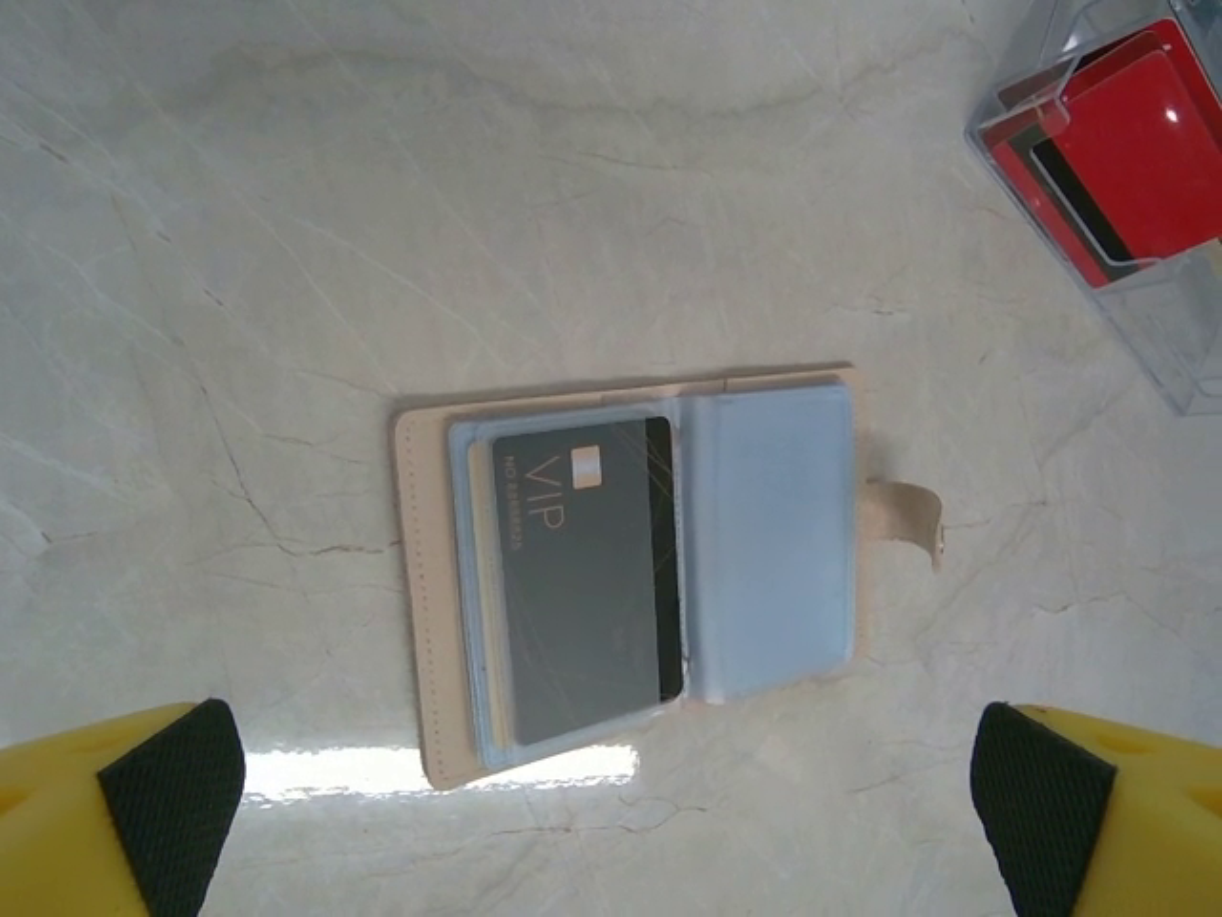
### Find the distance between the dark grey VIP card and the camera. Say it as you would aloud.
eight inches

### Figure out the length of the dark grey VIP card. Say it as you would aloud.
three inches

